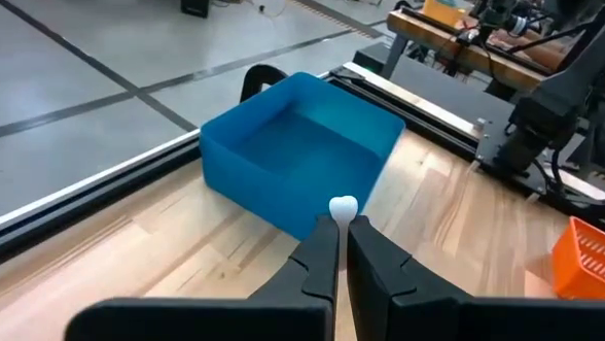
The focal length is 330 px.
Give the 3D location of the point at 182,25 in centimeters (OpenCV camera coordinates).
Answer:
(-103.5, -125.6, 292.0)

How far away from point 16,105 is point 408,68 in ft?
6.108

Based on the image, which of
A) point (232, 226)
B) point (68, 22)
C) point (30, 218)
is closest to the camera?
point (30, 218)

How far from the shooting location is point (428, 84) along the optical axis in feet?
4.869

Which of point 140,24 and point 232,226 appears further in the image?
point 140,24

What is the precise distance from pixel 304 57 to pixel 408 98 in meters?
2.564

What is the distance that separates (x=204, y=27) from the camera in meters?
3.009

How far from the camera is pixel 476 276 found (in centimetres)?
38.2

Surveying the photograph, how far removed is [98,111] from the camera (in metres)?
1.746

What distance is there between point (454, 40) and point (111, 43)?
2.204 m

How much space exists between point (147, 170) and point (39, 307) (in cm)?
15.0

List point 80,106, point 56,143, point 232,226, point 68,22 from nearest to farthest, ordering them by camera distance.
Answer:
1. point 232,226
2. point 56,143
3. point 80,106
4. point 68,22

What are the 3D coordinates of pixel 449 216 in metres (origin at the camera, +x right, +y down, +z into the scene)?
(0.204, 0.064, 0.455)

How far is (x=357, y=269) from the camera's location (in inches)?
3.14

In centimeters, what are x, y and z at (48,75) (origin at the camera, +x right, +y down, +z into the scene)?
(-139.8, -52.2, 187.0)

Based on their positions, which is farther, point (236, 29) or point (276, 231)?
point (236, 29)

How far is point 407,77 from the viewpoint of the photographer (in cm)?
152.4

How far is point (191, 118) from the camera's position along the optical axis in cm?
190.8

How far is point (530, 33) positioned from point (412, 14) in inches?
20.12

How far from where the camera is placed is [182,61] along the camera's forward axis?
242.4cm

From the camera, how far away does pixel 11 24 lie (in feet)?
7.138

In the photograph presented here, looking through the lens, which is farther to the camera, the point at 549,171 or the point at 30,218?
the point at 549,171

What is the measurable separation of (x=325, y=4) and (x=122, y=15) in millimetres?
2857
